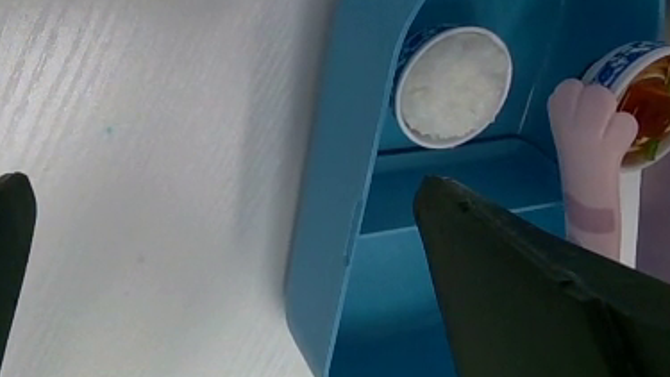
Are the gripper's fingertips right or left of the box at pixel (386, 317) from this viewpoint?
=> Left
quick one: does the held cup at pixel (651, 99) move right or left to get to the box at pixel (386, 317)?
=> Left
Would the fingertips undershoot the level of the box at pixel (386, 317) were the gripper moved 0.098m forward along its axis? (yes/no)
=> No
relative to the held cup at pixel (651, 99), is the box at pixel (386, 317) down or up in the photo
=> Down
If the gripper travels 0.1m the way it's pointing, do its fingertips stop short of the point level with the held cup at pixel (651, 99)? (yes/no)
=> No
